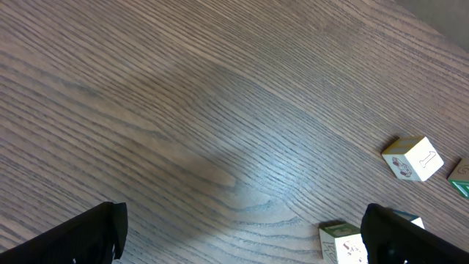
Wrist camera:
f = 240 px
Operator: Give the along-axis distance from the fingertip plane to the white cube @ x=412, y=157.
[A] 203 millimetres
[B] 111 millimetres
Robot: B
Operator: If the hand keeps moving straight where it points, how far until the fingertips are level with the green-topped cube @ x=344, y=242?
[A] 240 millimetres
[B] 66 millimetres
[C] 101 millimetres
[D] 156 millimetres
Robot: B
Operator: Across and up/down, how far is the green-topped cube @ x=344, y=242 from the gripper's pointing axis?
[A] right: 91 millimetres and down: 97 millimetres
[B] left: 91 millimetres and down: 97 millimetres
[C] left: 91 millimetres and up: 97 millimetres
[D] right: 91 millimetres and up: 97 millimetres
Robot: A
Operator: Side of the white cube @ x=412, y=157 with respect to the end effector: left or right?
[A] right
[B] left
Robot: A
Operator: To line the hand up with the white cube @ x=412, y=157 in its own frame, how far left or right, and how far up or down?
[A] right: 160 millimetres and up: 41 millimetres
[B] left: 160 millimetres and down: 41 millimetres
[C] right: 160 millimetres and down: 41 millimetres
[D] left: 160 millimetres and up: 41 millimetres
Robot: C
